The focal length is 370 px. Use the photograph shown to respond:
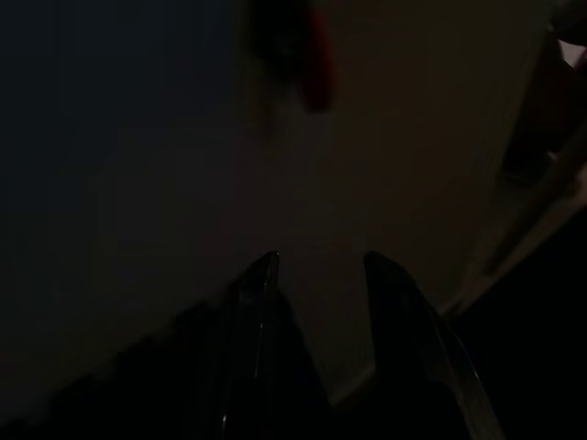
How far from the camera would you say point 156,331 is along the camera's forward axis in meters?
0.328

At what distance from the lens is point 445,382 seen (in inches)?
2.60

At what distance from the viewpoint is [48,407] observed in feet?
0.994

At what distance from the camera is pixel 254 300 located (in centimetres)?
8.5

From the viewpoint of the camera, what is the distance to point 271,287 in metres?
0.091

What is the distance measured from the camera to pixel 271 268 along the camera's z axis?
0.320 feet

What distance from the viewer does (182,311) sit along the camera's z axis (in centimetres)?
33.2
